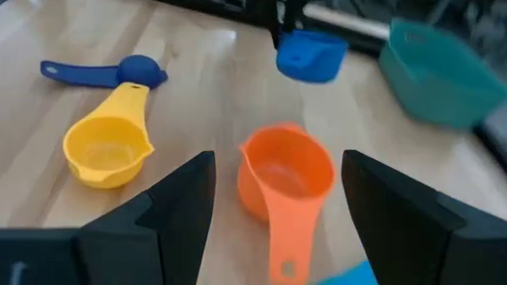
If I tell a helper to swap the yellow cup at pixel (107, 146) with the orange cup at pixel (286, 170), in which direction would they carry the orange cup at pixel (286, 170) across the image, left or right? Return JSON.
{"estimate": "left"}
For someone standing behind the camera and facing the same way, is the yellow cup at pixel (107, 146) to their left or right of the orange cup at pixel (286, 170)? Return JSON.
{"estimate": "left"}
